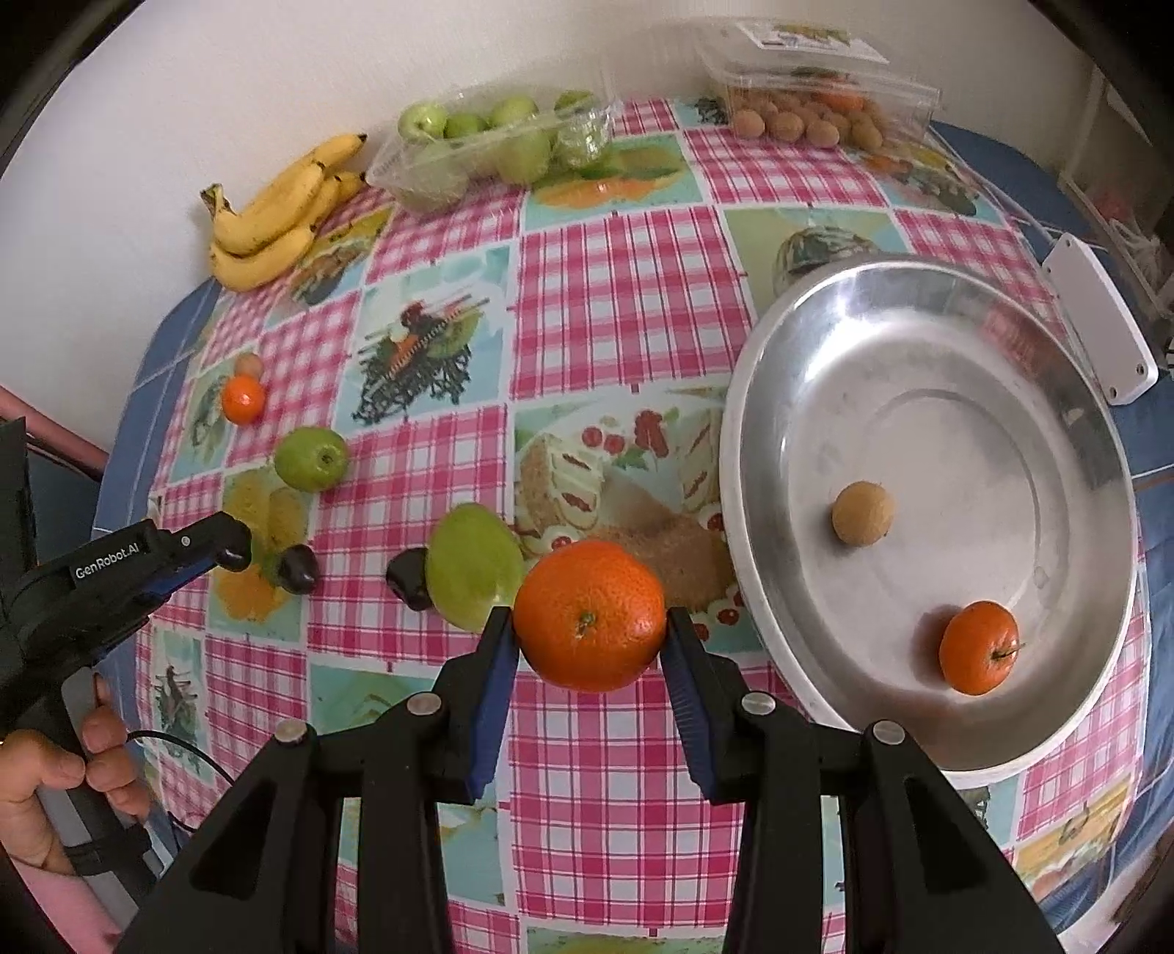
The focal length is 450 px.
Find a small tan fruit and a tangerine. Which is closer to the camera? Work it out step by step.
Small tan fruit: at (866, 508), depth ~ 14.1 cm
Tangerine: at (588, 607), depth ~ 10.1 cm
Compare the depths: 10.1 < 14.1
Answer: tangerine
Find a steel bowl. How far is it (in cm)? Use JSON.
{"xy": [902, 376], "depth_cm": 16.8}
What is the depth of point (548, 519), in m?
0.192
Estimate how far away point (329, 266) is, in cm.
29.9
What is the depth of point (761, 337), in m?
0.157
